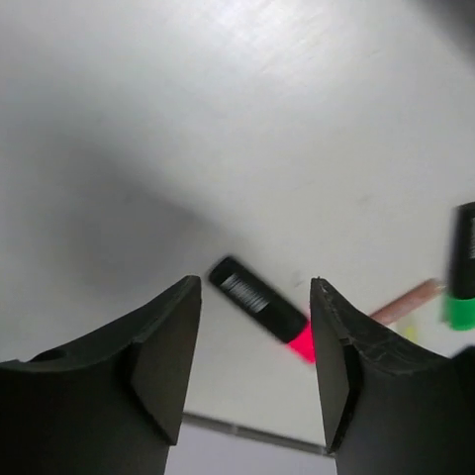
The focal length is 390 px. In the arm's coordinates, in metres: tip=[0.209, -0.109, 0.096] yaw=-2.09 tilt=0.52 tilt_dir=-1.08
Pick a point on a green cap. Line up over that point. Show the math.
Green cap: pixel (460, 314)
Spot straight below the gripper: (214, 205)
Offset right in the image: about 0.184 m
Offset up in the image: about -0.102 m
Image right, in the arm's axes = (cos(yaw), sin(yaw)) = (cos(-2.09), sin(-2.09)) = (-0.496, -0.868)
Image up, in the arm's axes = (-sin(yaw), cos(yaw)) = (0.868, -0.496)
Move = offset right * image right + offset up * image up = 0.184 * (-0.496, -0.868) + (-0.102) * (0.868, -0.496) = (-0.180, -0.109) m
New position = tip + move = (0.209, -0.109) + (-0.180, -0.109) = (0.029, -0.218) m
Distance to move = sqrt((-0.180)^2 + (-0.109)^2) = 0.210 m
Lined up to begin with (within 0.02 m)? 0.210 >= 0.02, so no
